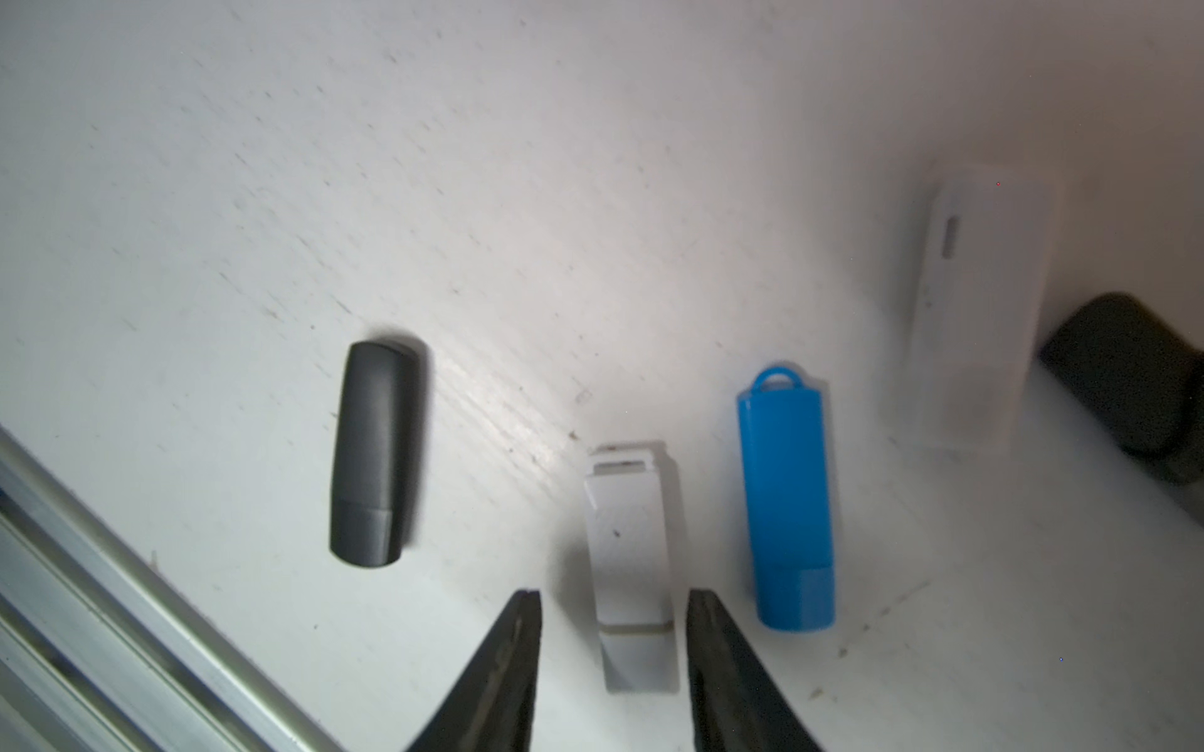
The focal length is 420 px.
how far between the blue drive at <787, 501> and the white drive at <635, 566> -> ~36 mm.
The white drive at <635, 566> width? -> ~19 mm.
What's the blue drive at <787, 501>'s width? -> ~17 mm.
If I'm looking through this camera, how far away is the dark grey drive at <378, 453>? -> ~98 mm.
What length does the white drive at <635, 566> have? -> ~56 mm.
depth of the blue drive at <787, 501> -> ~90 mm.
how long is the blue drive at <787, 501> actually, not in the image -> ~55 mm.
